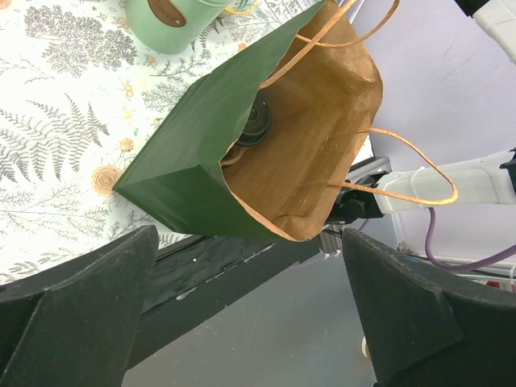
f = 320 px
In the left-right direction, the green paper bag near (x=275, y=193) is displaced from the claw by 27 mm right.
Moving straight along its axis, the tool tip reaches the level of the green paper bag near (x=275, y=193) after 148 mm.
